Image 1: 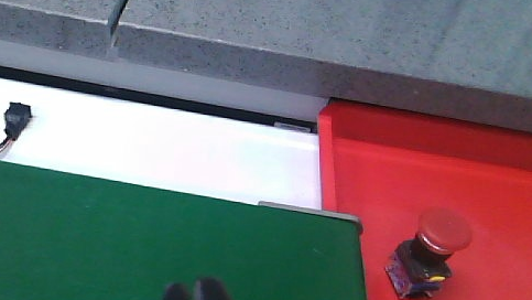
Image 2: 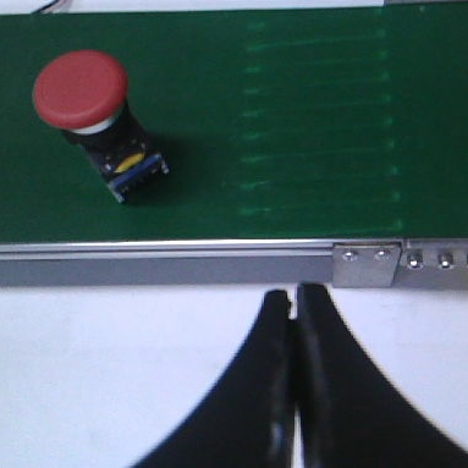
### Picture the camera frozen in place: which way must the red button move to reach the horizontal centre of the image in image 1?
Left.

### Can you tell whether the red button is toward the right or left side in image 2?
Left.

